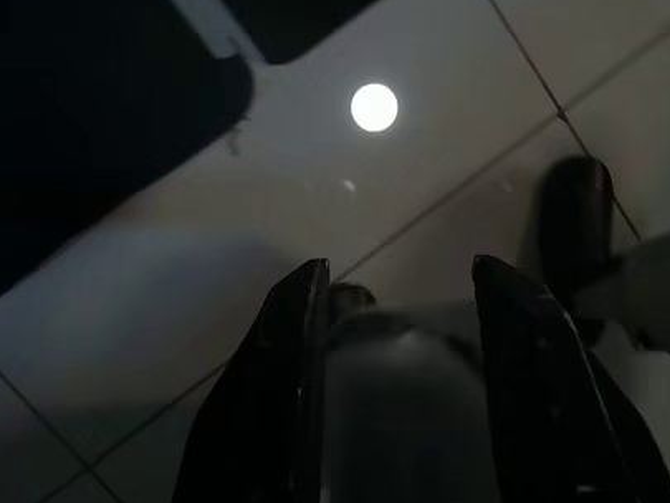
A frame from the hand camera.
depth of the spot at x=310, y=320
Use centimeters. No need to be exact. It's roughly 9 cm from the lens.
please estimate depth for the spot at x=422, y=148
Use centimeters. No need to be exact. Roughly 64 cm from the viewpoint.
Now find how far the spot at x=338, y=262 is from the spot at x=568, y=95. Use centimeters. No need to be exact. Roughly 28 cm in a straight line.
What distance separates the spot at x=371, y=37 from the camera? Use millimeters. Approximately 613 mm.
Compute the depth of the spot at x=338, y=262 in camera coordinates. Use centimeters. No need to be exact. 64 cm or so.
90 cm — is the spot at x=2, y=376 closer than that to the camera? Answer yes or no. Yes
